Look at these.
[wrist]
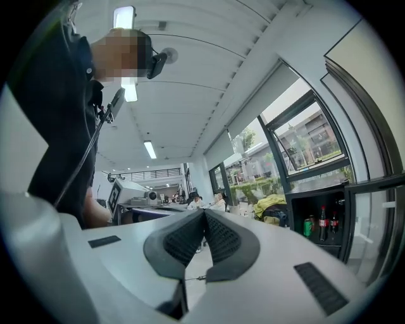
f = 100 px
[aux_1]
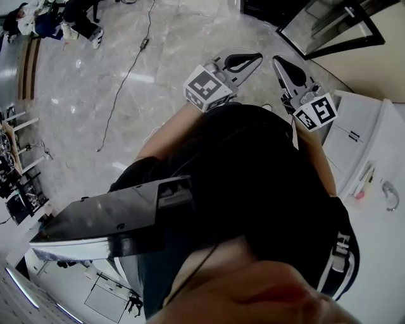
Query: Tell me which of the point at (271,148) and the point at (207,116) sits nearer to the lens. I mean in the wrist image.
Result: Of the point at (271,148) and the point at (207,116), the one in front from the camera's view is the point at (271,148).
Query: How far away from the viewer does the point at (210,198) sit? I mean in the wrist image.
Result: The distance between the lens and the point at (210,198) is 3.24 m.
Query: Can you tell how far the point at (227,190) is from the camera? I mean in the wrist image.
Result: Relative to the camera, the point at (227,190) sits at a depth of 2.57 m.
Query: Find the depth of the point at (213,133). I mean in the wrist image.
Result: The distance between the lens and the point at (213,133) is 2.54 m.
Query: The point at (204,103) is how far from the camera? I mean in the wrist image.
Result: As far as I can tell, the point at (204,103) is 1.86 m from the camera.
